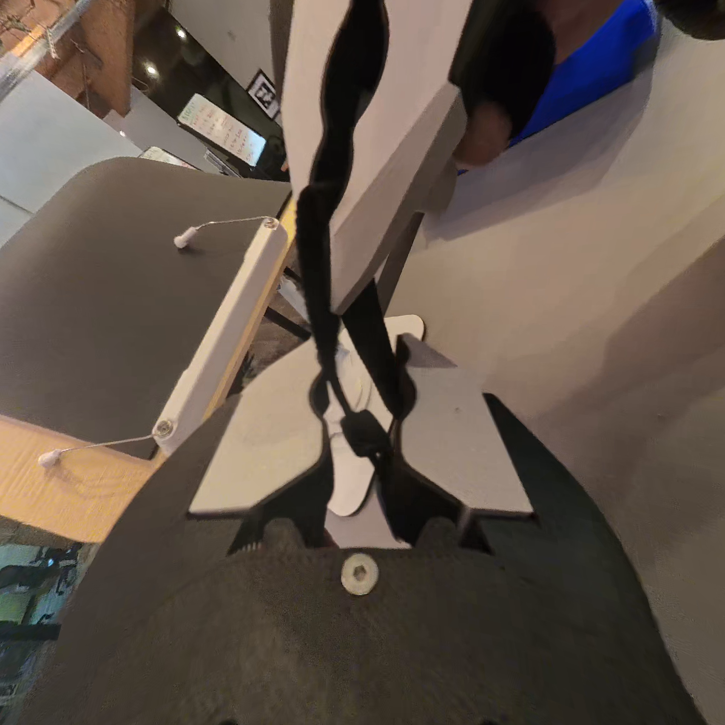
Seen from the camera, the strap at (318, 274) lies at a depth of 9.4cm.
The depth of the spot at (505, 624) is 4.4cm.
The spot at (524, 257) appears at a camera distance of 27.8cm.
